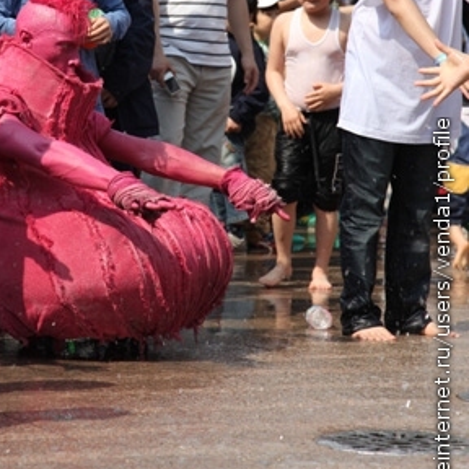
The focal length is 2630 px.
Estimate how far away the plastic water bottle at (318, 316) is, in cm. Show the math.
Edges: (304, 318), (332, 318)
Real size ≈ 11.5 cm
Apparent size = 332 - 304 = 28 px
Distance = focal length * real size / apparent size = 2630 * 11.5 / 28 = 1080.2 cm
